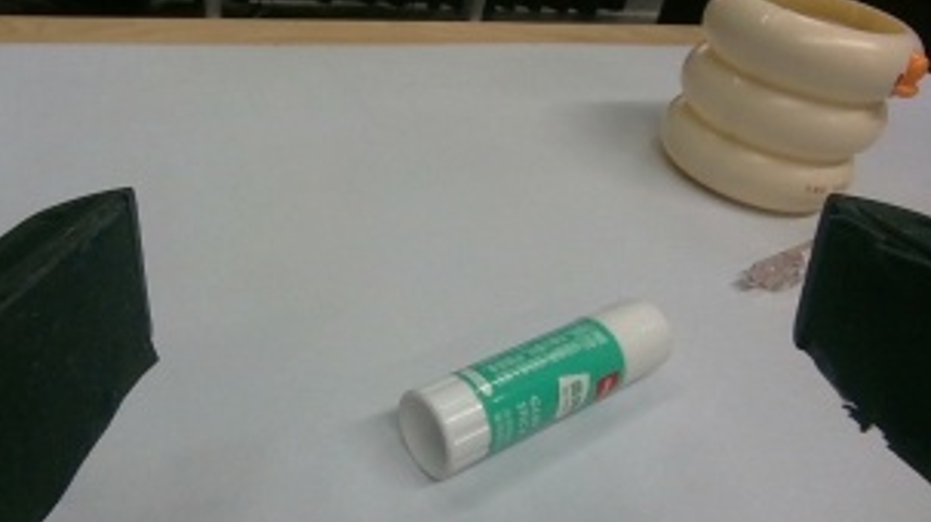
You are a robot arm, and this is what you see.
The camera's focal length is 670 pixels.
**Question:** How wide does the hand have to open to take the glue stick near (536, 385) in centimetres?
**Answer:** The glue stick near (536, 385) is approximately 2.4 cm in width.

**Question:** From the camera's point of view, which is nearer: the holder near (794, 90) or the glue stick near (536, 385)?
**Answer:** Between the glue stick near (536, 385) and the holder near (794, 90), the nearer to the camera turns out to be the glue stick.

